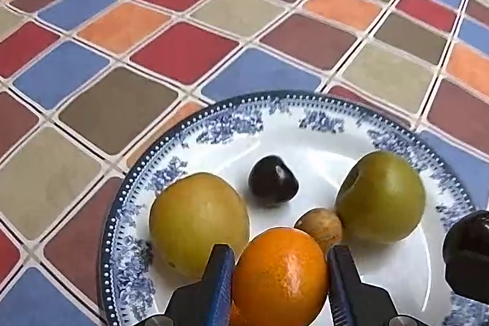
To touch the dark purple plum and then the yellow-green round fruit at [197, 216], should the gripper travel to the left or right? Left
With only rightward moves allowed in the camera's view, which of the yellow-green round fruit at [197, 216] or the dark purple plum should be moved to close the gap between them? The yellow-green round fruit
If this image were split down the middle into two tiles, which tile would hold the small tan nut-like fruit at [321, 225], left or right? Right
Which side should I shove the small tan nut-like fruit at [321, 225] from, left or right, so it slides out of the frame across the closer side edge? Left
